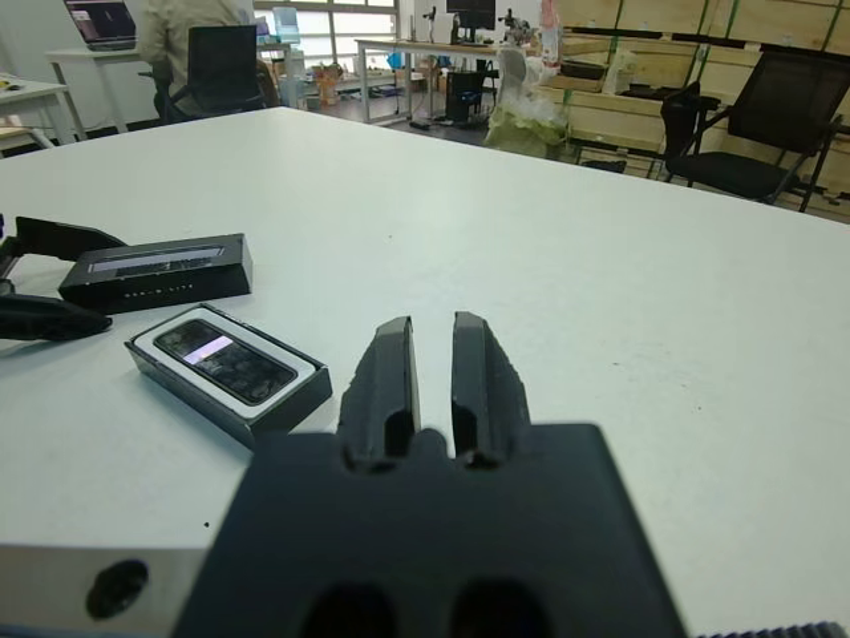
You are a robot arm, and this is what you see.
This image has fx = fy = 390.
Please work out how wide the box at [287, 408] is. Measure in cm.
5.3 cm.
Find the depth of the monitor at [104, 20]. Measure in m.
2.061 m.
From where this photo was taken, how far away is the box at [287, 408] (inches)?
7.5 in.
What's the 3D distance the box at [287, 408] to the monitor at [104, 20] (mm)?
3142 mm.
